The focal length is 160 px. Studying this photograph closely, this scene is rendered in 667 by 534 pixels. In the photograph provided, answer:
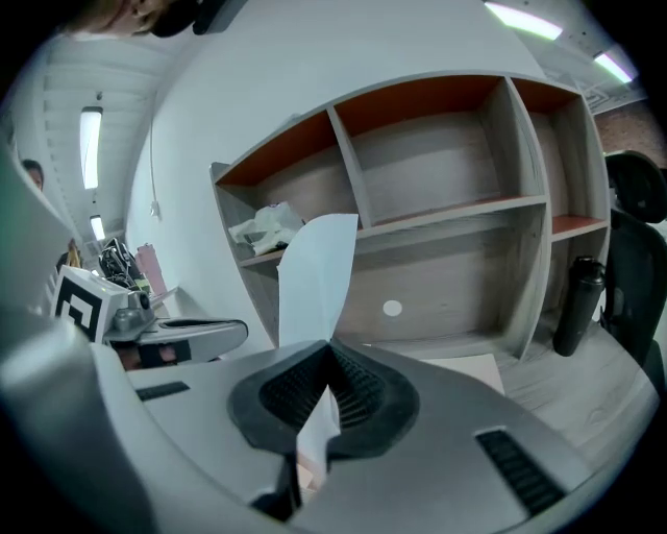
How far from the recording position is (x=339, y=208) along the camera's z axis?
35.8cm

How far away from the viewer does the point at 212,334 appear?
0.116 m

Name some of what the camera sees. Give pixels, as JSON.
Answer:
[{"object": "desk", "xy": [564, 382]}, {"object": "dark bottle", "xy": [576, 301]}]

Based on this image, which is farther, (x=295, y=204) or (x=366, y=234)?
(x=295, y=204)

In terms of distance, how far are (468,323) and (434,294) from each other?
0.478ft

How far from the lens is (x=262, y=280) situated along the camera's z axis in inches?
15.82

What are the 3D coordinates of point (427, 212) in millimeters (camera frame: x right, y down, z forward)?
(204, -111, 298)

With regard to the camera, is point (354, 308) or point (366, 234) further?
point (354, 308)

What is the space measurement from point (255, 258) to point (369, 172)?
1.016 feet

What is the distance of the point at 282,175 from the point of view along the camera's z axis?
0.378 metres

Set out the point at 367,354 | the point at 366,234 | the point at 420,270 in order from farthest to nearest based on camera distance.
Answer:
the point at 420,270
the point at 366,234
the point at 367,354

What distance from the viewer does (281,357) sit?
0.079 m

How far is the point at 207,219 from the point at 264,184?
361 millimetres

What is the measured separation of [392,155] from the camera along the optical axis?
0.934 ft

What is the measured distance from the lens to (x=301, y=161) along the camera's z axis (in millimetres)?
350

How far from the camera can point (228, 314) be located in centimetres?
70.4

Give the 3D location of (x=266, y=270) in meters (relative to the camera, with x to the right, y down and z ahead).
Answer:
(-0.185, 0.018, 0.420)

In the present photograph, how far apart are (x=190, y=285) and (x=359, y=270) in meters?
1.056
